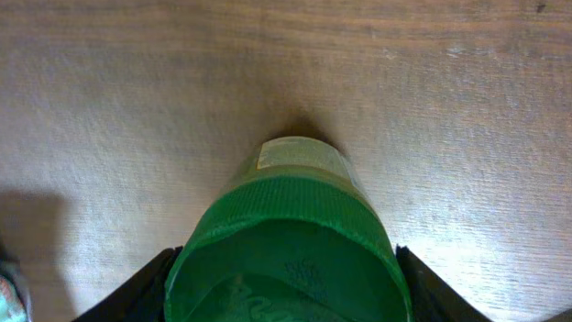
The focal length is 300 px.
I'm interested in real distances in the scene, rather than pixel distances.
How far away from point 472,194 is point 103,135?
19.3 cm

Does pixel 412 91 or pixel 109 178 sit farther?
pixel 109 178

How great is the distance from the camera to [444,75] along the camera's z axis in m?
0.135

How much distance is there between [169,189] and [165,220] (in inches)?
0.78

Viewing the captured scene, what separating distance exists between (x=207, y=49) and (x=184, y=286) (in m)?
0.105

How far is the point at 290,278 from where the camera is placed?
0.257 feet

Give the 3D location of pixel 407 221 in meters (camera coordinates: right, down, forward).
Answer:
(0.064, 0.032, 0.159)

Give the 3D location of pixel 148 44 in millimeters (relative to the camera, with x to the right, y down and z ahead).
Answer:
(-64, -55, 137)

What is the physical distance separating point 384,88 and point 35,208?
0.202 metres

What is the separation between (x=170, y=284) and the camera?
0.223 ft

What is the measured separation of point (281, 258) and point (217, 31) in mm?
106

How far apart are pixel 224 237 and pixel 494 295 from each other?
177mm

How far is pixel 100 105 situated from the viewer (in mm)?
147

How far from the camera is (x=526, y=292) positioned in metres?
0.169

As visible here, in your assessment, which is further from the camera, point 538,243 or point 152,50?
point 538,243

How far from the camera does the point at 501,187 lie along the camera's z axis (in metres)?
0.150

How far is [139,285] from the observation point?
65 millimetres

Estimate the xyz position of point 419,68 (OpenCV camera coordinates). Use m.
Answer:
(0.060, -0.042, 0.135)

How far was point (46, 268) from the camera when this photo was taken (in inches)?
7.13

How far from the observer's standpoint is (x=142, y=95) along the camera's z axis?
0.475 ft
